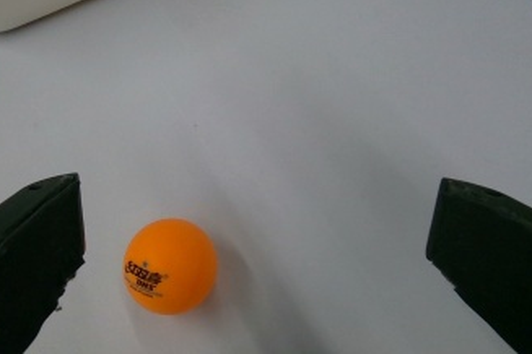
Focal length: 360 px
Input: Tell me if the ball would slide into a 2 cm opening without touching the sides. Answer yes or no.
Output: no
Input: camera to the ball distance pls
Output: 13.6 cm
